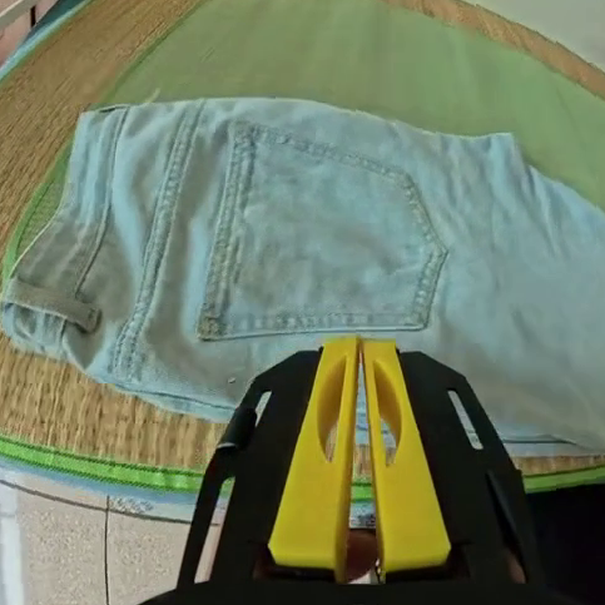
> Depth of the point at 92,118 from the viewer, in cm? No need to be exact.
34 cm.
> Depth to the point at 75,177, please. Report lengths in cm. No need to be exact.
33 cm.
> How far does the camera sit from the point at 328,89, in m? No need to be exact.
0.46 m.
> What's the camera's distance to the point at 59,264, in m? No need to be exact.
0.29 m.
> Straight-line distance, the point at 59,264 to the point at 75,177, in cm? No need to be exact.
10 cm.
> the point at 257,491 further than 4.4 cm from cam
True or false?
True.
